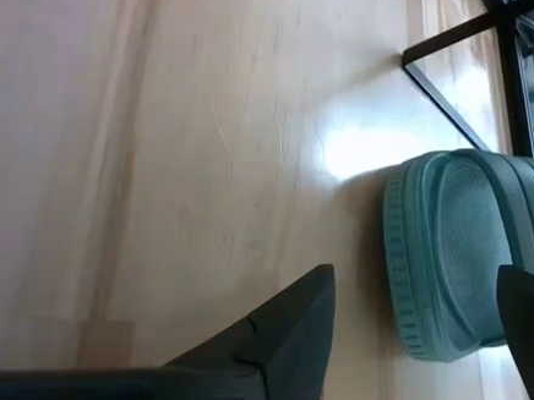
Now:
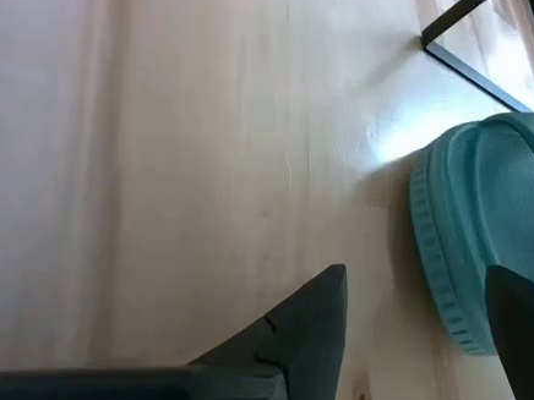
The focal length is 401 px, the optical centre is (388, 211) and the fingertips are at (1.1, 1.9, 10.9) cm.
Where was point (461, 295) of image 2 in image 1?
[418, 304]
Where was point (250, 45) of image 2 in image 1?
[263, 43]
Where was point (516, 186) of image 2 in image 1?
[466, 213]
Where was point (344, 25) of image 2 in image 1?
[344, 35]
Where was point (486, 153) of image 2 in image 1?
[449, 181]
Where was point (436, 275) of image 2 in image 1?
[399, 285]
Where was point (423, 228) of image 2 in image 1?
[392, 240]
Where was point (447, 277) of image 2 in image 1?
[409, 287]
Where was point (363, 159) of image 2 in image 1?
[343, 165]
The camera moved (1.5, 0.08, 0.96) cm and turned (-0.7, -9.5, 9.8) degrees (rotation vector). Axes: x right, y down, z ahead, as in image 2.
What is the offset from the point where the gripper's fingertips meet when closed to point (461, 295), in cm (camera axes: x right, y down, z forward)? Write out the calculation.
In image 1: (418, 304)
Lens distortion: small
Corrected for the turn = (418, 304) rotated by (0.7, 9.5, -9.8) degrees = (501, 289)
Disparity in x = 501 - 461 = 40 px
Pixels from centre = 501 - 388 = 113 px
Depth = (focal length · move right - pixels from centre · move ahead) / disparity = (401 · 1.5 - 113 · 0.96) / 40 = (601.5 - 108.48) / 40 = 493.02 / 40 = 12.3 cm
Right of the camera = (x - centre x) · depth / focal length = (461 - 388) · 12.3 / 401 = 2.2 cm
Down from the camera = (y - centre y) · depth / focal length = (295 - 211) · 12.3 / 401 = 2.6 cm
Offset = (right, down, depth) - fingertips = (2.2, 2.6, 12.3) - (1.1, 1.9, 10.9) = (1.1, 0.7, 1.4) cm
Would the fingertips close on that exact spot? maybe
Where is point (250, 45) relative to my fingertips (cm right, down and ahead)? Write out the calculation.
In image 1: (263, 43)
Lens distortion: small
Corrected for the turn = (263, 43) rotated by (0.7, 9.5, -9.8) degrees = (306, 62)
Disparity in x = 306 - 250 = 56 px
Pixels from centre = 306 - 388 = -82 px
Depth = (focal length · move right - pixels from centre · move ahead) / disparity = (401 · 1.5 - (-82) · 0.96) / 56 = (601.5 - (-78.72)) / 56 = 680.22 / 56 = 12.1 cm
Right of the camera = (x - centre x) · depth / focal length = (250 - 388) · 12.1 / 401 = -4.2 cm
Down from the camera = (y - centre y) · depth / focal length = (45 - 211) · 12.1 / 401 = -5.0 cm
Offset = (right, down, depth) - fingertips = (-4.2, -5.0, 12.1) - (1.1, 1.9, 10.9) = (-5.3, -6.9, 1.2) cm
Would the fingertips close on that exact spot? no
